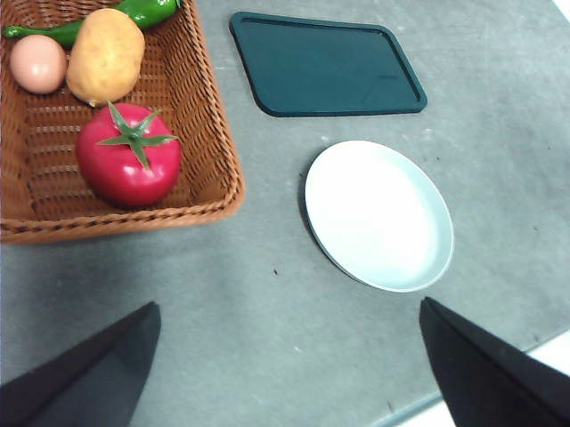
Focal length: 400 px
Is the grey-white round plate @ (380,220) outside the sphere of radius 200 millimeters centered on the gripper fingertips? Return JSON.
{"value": true}
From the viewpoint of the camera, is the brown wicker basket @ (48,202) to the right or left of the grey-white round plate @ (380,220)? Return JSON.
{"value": "left"}
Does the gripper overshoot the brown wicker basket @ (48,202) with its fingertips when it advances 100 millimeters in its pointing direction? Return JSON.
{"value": false}
